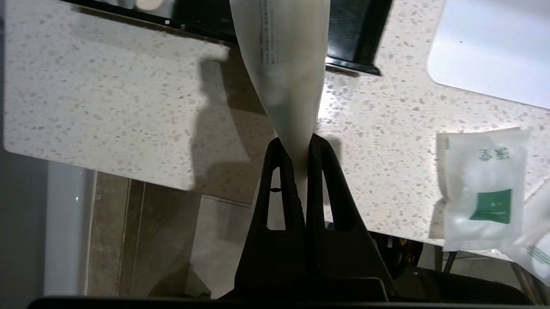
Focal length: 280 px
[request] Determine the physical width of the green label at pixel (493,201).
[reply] ~26 mm
